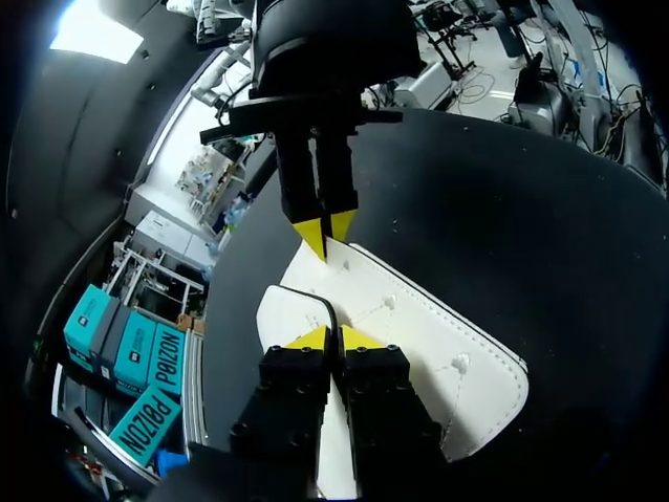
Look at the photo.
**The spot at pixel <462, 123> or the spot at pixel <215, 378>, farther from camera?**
the spot at pixel <215, 378>

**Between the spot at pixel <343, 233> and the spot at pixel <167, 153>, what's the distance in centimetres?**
568.5 centimeters

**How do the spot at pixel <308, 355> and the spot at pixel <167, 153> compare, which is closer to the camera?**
the spot at pixel <308, 355>

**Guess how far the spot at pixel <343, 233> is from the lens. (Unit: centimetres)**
16.4 centimeters

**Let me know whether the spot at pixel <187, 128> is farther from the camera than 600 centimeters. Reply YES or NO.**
NO

